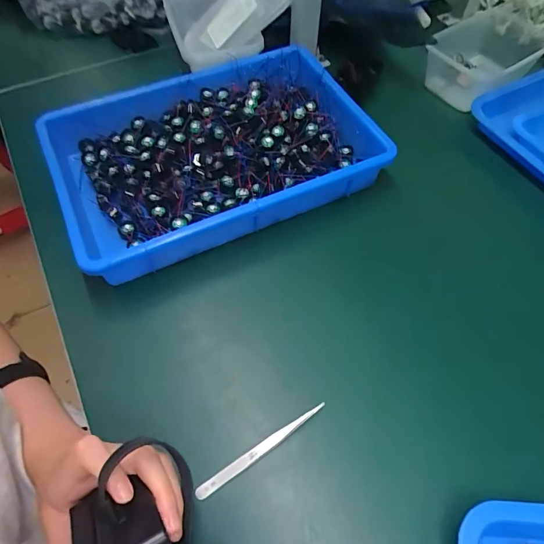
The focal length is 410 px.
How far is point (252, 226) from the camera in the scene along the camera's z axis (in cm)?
45.1

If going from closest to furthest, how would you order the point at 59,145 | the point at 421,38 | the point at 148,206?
the point at 148,206
the point at 59,145
the point at 421,38

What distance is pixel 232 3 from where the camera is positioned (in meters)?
0.590

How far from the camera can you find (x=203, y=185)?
1.624 ft

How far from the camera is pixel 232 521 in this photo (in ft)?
1.097

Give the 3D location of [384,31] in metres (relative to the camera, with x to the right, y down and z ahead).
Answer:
(0.159, -0.341, 0.581)

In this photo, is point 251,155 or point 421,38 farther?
point 421,38

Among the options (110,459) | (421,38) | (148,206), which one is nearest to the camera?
(110,459)

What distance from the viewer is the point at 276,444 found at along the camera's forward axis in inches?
14.09

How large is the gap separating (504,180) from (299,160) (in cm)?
28.5

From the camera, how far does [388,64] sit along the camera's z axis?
2.068ft

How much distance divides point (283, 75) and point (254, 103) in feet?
0.170

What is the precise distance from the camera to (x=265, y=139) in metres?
0.505

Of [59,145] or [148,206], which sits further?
[59,145]

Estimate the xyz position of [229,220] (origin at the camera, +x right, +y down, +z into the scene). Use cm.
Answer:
(-4.4, -5.3, 42.6)

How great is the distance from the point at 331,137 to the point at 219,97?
0.160m

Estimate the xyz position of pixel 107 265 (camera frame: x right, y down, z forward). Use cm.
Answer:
(-15.6, -0.6, 39.0)

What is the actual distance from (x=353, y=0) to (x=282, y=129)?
273 millimetres

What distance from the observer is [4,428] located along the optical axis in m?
0.302

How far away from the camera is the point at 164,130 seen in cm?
52.9

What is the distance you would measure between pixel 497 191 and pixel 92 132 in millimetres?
541

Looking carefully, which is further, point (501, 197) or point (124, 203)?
point (501, 197)

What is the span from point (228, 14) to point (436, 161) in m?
0.370
